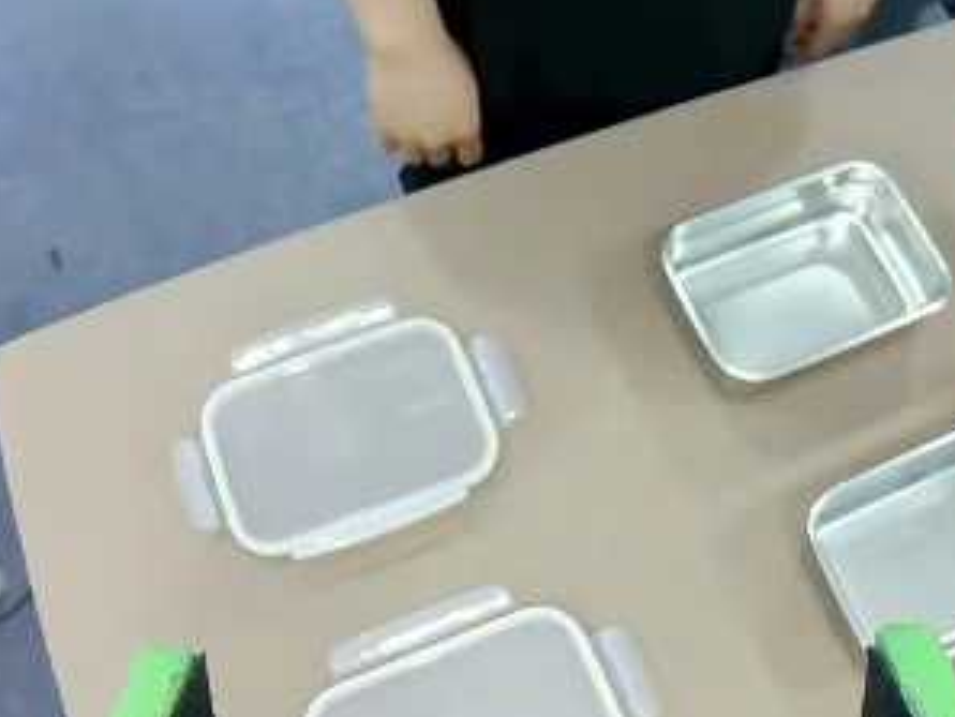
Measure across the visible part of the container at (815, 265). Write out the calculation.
Real size: about 12.4 cm
Opposite edges: (773, 192), (839, 352)
Size in pixels = sqrt((839 - 773)^2 + (352 - 192)^2) = 173 px
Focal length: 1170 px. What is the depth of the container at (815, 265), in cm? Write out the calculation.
Depth = focal length * real size / size in pixels = 1170 * 12.4 / 173 = 83.9 cm
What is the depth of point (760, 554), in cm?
74.7
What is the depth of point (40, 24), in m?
2.055
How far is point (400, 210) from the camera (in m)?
0.852
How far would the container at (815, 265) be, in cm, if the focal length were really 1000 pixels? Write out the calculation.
Depth = focal length * real size / size in pixels = 1000 * 12.4 / 173 = 71.7 cm
